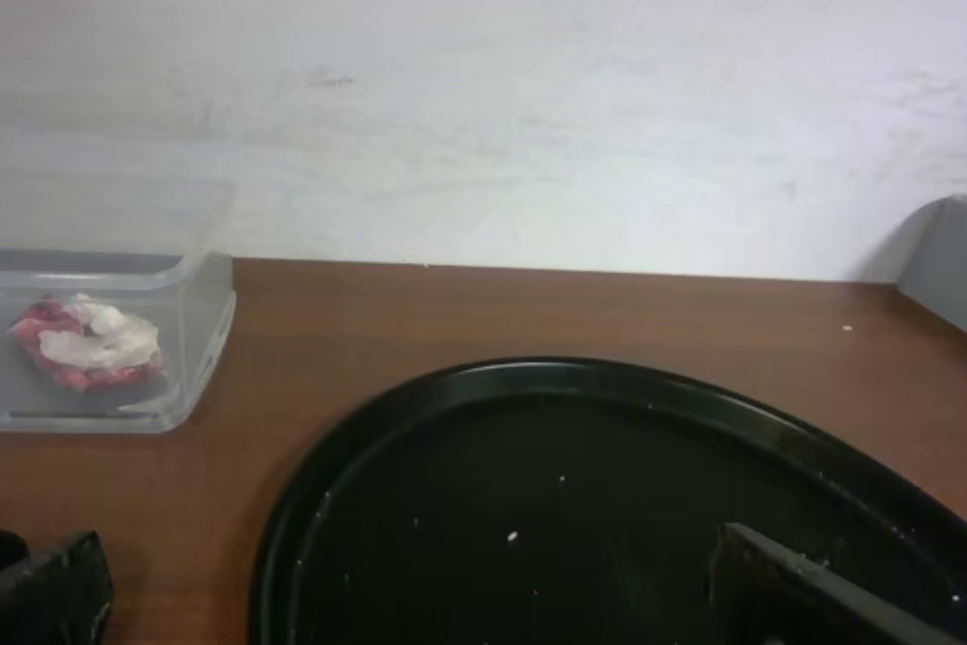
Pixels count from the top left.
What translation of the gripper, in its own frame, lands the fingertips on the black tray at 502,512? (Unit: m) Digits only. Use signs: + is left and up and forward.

[-0.048, -0.158, 0.190]

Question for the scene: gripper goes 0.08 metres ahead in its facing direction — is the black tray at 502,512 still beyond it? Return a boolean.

true

